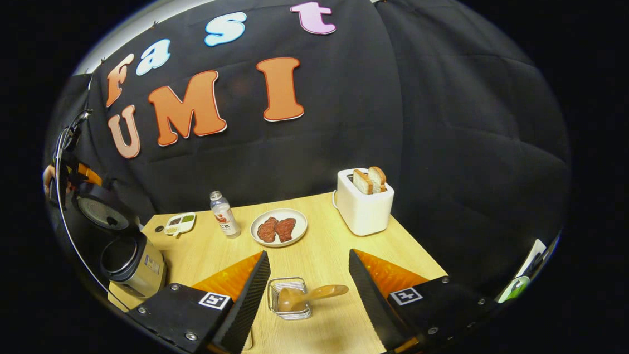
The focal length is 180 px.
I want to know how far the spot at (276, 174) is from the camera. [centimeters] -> 79.2 cm
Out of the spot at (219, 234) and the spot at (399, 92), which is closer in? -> The spot at (219, 234)
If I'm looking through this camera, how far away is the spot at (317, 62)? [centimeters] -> 60.0 cm
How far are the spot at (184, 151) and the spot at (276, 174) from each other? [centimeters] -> 45.5 cm
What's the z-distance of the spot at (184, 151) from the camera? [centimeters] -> 64.9 cm
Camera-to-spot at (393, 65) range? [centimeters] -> 64.9 cm
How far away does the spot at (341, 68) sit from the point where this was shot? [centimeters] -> 62.9 cm
